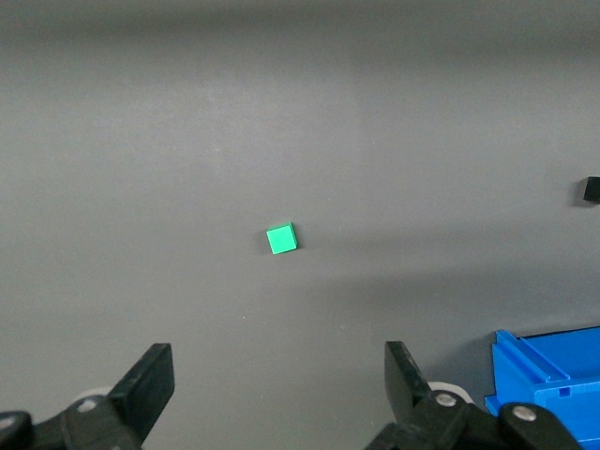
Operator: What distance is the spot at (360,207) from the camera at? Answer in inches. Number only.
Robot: 21.6
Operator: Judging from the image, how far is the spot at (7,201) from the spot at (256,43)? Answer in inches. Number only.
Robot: 17.7
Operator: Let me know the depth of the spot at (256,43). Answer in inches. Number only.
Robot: 20.1
